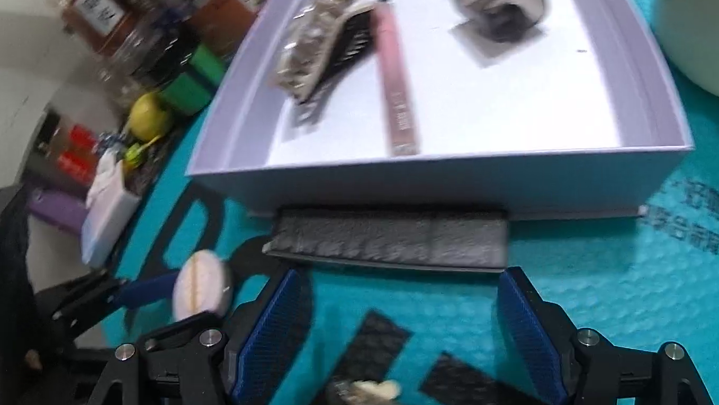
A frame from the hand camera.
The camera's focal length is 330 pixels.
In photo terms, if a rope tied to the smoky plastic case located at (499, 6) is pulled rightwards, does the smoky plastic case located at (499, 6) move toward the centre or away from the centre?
away from the centre
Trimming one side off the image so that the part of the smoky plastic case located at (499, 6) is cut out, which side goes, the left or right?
right
